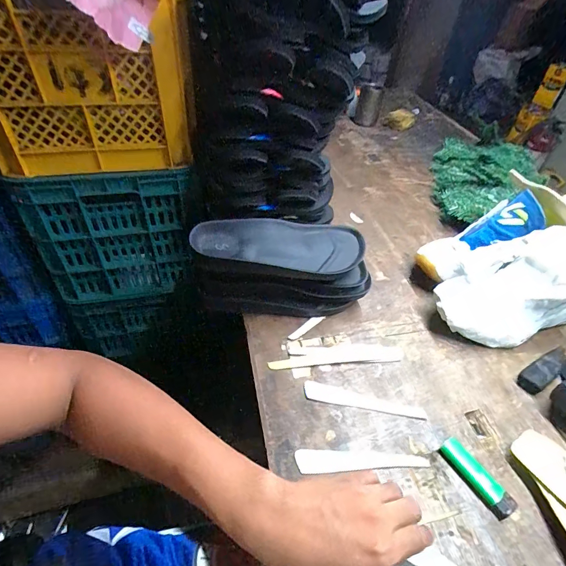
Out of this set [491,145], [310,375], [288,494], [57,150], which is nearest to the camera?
[288,494]

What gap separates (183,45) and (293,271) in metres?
0.324

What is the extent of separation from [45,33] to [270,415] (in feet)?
1.912

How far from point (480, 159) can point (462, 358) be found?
65.0 centimetres

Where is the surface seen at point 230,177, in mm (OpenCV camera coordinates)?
(-97, -194, 649)

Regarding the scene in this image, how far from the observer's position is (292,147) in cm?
58.4

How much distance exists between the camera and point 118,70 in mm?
532

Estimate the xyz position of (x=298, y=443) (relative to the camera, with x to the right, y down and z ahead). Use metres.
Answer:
(0.018, 0.179, 0.394)

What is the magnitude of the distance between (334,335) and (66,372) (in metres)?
0.333

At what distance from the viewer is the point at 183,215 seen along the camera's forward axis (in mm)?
719

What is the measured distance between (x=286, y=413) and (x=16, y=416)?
260mm

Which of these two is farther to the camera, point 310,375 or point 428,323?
point 428,323

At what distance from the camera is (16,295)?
732 millimetres

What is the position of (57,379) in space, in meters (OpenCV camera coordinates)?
(-0.202, 0.086, 0.318)

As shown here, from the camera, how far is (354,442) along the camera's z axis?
0.396m

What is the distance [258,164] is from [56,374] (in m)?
0.443

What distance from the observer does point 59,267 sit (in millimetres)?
727

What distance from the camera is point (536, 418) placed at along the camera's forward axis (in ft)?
1.415

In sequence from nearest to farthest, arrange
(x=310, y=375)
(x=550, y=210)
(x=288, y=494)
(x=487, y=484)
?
(x=288, y=494), (x=487, y=484), (x=310, y=375), (x=550, y=210)

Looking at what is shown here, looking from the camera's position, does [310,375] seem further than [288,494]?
Yes

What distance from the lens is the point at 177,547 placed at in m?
0.419

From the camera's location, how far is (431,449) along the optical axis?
398 millimetres

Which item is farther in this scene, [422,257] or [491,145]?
[491,145]
